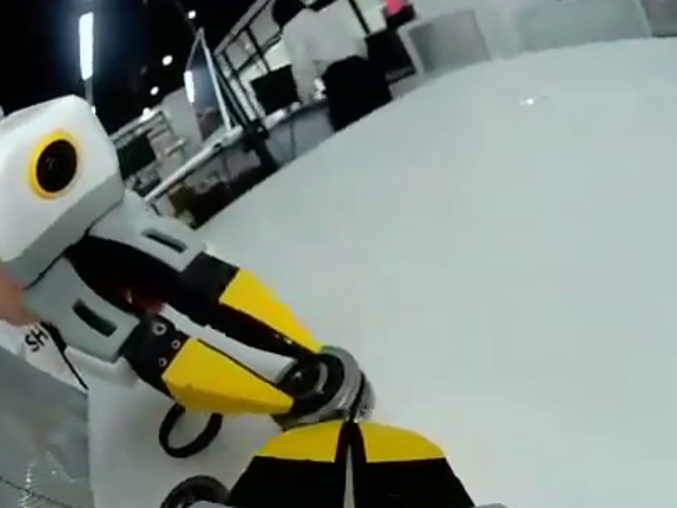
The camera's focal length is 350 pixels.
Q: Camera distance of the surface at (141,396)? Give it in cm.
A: 22.1 cm
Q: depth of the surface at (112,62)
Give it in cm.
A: 284.8 cm
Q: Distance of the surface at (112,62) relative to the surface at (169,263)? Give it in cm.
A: 416.2 cm
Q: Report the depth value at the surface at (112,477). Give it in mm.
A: 155 mm
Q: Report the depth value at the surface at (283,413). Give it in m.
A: 0.126 m
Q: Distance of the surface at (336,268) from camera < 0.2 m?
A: no
